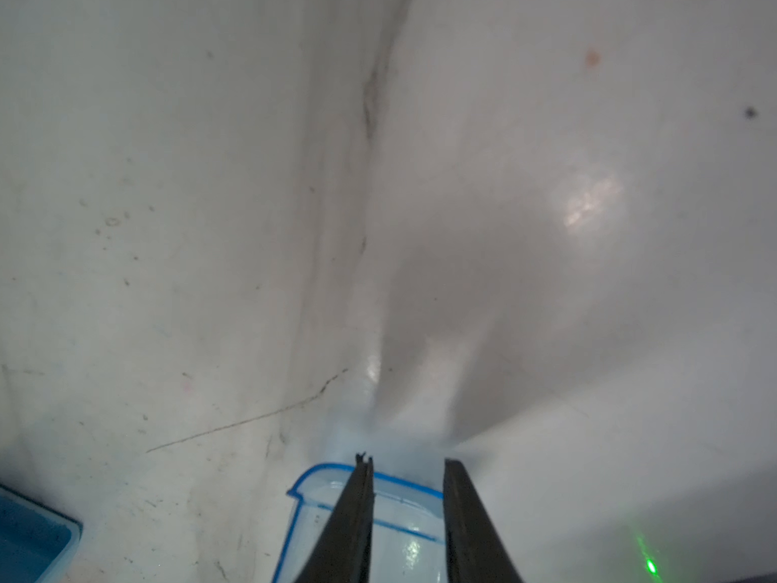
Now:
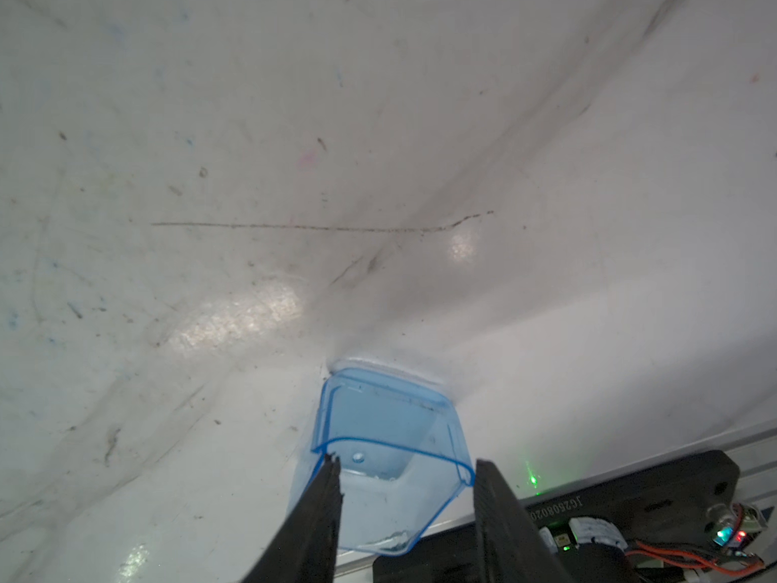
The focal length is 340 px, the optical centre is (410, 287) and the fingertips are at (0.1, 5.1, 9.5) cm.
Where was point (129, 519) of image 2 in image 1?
out of view
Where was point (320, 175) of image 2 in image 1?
[202, 394]
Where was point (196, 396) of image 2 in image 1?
[243, 541]
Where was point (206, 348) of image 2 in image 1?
[225, 512]
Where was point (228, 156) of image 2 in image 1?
[148, 403]
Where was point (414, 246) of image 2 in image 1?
[302, 416]
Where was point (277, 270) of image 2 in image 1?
[226, 459]
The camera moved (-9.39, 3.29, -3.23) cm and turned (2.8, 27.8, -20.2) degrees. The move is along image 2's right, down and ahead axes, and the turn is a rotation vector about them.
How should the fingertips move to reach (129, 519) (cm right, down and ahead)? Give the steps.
Same point in image 1: out of view, so can't triangulate
Estimated depth ≈ 14.1 cm
Right of the camera ≈ -11.7 cm
Down from the camera ≈ 9.0 cm
Offset = (right, down, depth) − fingertips = (-11.7, 9.0, 14.1) − (0.1, 5.1, 9.5) = (-11.8, 3.9, 4.6) cm
If I closed now, would that point be between the fingertips? no
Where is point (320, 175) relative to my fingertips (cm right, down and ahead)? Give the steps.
Same point in image 1: (202, 394)
Lens distortion: small
Corrected for the turn = (202, 394) rotated by (-2.8, -27.8, 20.2) degrees = (-229, 316)
Shift in x = -229 − 320 = -549 px
Pixels from centre = -229 − 410 = -639 px
Depth = (focal length × move right − pixels from centre × move ahead) / shift = (340 × (-9.39) − (-639) × (-3.23)) / (-549) = (-3192.6 − 2063.97) / (-549) = -5256.57 / (-549) = 9.6 cm
Right of the camera ≈ -2.5 cm
Down from the camera ≈ -2.9 cm
Offset = (right, down, depth) − fingertips = (-2.5, -2.9, 9.6) − (0.1, 5.1, 9.5) = (-2.6, -8.0, 0.1) cm
If I closed now, would that point be between the fingertips? no
